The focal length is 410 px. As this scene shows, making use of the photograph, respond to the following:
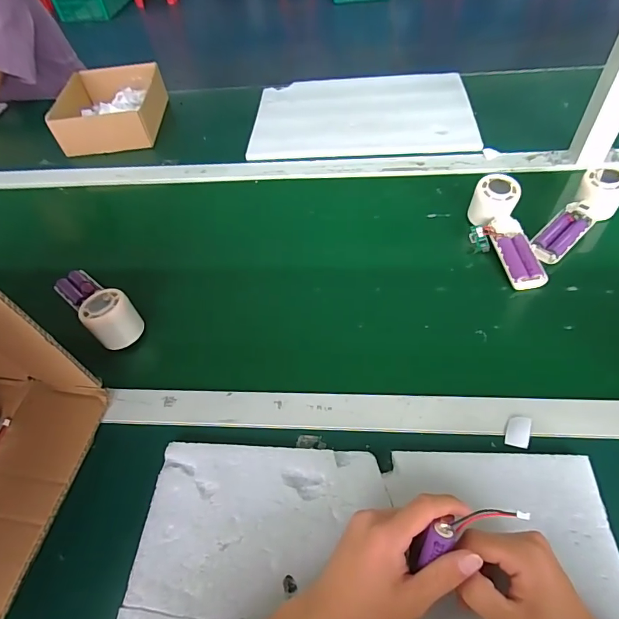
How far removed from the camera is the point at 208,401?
18.04 inches

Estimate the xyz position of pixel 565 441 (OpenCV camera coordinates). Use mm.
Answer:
(245, 126, 390)

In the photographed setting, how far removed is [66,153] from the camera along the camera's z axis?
0.788m

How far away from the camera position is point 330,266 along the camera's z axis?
564 millimetres

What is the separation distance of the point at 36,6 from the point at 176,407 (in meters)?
1.062

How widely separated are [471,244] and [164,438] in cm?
45.9

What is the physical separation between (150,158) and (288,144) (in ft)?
0.862

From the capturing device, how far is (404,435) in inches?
16.44

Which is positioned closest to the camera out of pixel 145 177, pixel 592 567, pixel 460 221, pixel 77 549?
pixel 592 567

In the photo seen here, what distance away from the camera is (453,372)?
48.5 cm

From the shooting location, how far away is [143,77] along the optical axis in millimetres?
881

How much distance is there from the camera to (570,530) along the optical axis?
0.340m

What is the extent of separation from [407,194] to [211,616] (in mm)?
584

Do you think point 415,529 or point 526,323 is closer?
point 415,529

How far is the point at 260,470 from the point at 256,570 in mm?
85

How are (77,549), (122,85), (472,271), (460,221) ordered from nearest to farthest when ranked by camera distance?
(77,549), (472,271), (460,221), (122,85)

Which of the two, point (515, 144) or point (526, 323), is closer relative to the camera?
point (526, 323)

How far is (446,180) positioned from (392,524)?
0.550 m

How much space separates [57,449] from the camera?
1.512 ft

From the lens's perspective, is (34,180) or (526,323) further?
(34,180)

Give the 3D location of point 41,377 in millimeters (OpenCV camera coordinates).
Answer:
(-319, 81, 493)

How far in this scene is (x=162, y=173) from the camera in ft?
2.483

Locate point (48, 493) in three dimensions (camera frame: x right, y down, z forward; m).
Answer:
(-0.282, 0.200, 0.444)
